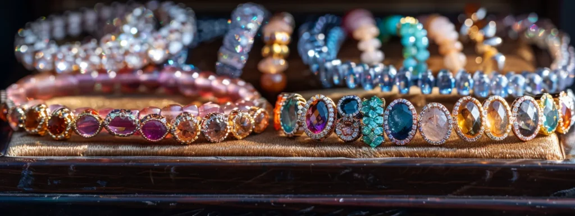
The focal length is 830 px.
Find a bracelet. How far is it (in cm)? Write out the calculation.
Position in the image: (276, 52)
Opposite edges: (270, 92), (281, 13)
Span in the image = sqrt((281 - 270)^2 + (92 - 13)^2) = 80 px
Actual span ≈ 3.8 cm
Depth = focal length * actual span / span in the image = 830 * 3.8 / 80 = 39.4 cm
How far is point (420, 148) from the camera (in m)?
0.30
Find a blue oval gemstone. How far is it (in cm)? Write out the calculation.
Position in the image: (400, 121)
Opposite edges: (400, 103), (400, 139)
Span in the image = 139 - 103 = 36 px
Actual span ≈ 1.3 cm
Depth = focal length * actual span / span in the image = 830 * 1.3 / 36 = 30.0 cm
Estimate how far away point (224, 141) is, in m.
0.31
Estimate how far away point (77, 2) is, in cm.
46.7
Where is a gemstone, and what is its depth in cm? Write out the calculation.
Position in the image: (469, 119)
Opposite edges: (466, 101), (471, 138)
Span in the image = sqrt((471 - 466)^2 + (138 - 101)^2) = 37 px
Actual span ≈ 1.3 cm
Depth = focal length * actual span / span in the image = 830 * 1.3 / 37 = 29.2 cm
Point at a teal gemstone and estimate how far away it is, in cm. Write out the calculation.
Position in the image: (550, 115)
Opposite edges: (548, 97), (551, 131)
Span in the image = sqrt((551 - 548)^2 + (131 - 97)^2) = 34 px
Actual span ≈ 1.2 cm
Depth = focal length * actual span / span in the image = 830 * 1.2 / 34 = 29.3 cm
